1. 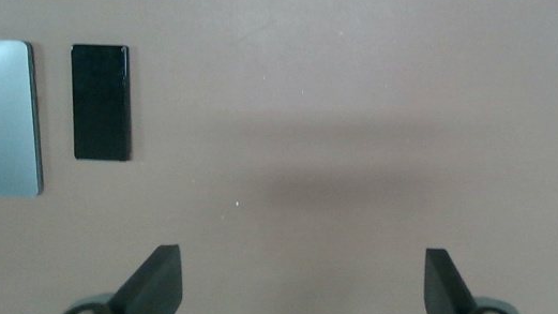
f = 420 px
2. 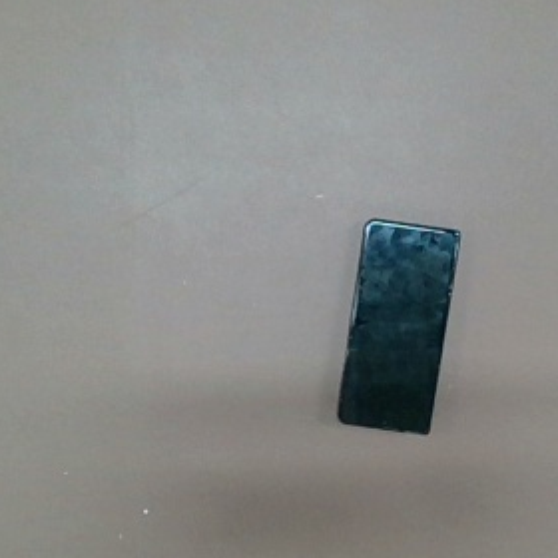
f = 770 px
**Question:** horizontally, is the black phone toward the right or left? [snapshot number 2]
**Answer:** right

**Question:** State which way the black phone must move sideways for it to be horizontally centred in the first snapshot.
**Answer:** right

